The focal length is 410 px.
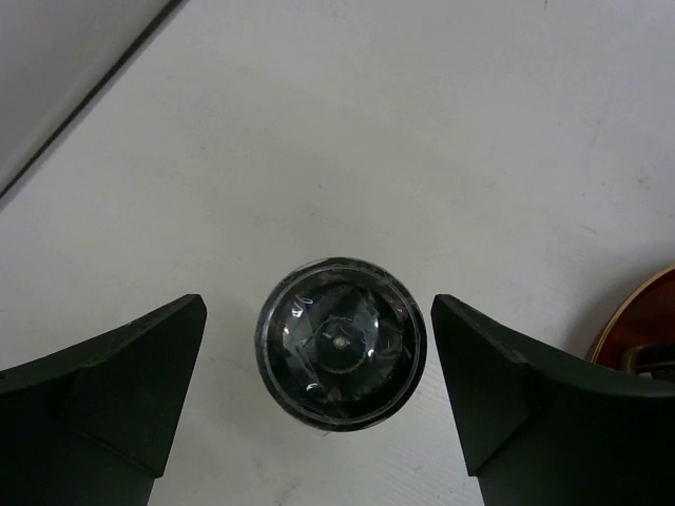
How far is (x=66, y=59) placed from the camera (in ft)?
1.194

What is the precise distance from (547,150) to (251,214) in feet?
0.791

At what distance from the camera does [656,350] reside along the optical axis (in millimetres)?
248

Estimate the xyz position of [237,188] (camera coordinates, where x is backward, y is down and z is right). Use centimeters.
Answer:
(-31.4, -5.4, -7.0)

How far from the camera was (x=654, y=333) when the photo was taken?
0.279 metres

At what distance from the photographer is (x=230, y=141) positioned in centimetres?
32.7

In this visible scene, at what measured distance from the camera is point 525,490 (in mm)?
81

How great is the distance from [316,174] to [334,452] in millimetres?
198

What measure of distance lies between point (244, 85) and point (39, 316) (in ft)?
0.770

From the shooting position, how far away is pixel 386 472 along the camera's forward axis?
25.4 centimetres

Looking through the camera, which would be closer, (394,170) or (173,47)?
(394,170)

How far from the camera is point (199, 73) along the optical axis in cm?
34.9

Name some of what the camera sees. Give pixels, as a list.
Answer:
- clear shaker [343,357]

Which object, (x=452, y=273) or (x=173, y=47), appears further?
(x=173, y=47)

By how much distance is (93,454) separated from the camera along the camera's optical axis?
0.081m

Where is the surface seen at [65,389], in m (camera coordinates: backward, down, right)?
(-0.073, 0.024, -0.048)

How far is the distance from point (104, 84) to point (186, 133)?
9.6 cm
